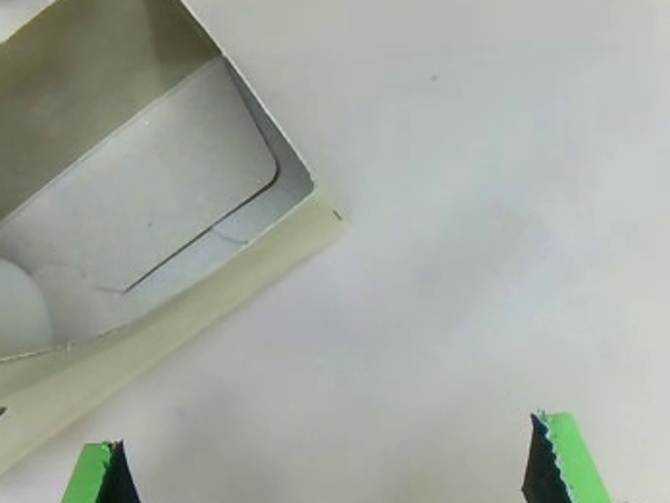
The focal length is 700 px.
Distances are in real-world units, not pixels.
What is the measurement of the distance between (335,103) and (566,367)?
0.125 meters

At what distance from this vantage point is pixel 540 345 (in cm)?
23.3

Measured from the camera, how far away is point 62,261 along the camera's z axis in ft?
0.845

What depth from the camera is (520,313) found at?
23.5 cm

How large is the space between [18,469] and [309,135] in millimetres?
175

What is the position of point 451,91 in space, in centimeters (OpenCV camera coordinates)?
(4.2, -5.8, 24.6)

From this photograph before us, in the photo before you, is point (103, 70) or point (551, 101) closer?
point (103, 70)

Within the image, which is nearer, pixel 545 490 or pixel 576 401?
pixel 545 490

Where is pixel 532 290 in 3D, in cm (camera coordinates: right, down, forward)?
(6.8, 1.3, 23.5)

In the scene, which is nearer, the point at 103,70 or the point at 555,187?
the point at 103,70

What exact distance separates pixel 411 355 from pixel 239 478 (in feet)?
0.250

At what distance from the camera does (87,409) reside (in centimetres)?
24.6

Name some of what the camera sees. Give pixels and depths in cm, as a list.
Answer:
- carrier [66, 241]: 25.8 cm

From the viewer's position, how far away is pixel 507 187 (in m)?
0.240

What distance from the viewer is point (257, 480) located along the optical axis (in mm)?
241

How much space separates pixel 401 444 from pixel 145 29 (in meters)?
0.162

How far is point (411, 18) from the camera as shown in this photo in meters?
0.250

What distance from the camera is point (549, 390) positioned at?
0.231 m
